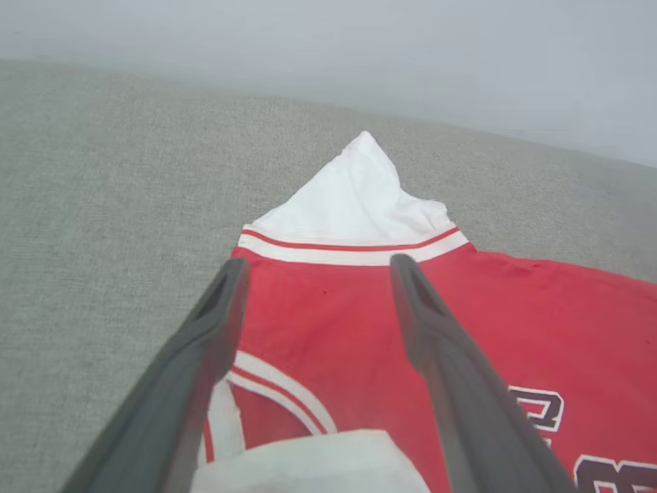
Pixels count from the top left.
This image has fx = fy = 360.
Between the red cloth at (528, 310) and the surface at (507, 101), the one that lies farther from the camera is the surface at (507, 101).
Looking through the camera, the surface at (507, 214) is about 323 millimetres away.
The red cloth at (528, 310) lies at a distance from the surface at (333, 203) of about 166 millimetres.
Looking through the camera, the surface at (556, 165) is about 402 millimetres away.
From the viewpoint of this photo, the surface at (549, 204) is 347 millimetres away.
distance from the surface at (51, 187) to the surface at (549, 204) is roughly 422 millimetres
